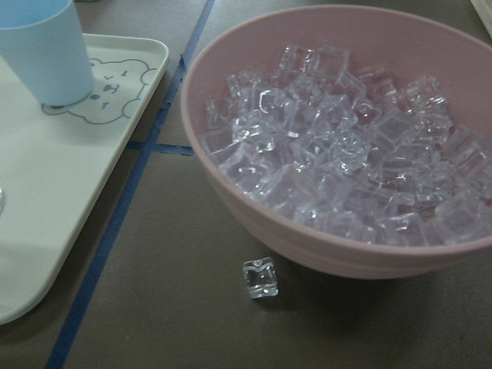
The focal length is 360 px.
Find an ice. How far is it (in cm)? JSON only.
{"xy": [258, 272], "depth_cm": 23.1}
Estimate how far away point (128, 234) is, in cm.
25.1
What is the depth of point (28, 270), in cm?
23.3
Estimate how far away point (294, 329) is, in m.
0.21
